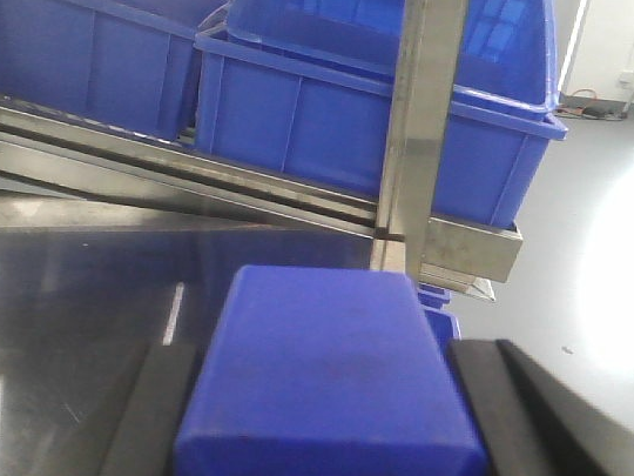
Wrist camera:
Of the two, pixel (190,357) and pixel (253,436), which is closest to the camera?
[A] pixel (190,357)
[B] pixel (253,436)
B
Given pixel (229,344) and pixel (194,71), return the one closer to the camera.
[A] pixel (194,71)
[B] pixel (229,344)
B
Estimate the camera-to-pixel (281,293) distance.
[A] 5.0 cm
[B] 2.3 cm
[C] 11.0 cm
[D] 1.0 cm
C
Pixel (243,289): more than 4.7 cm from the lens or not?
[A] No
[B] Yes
B
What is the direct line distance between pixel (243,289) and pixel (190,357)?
1.8 cm
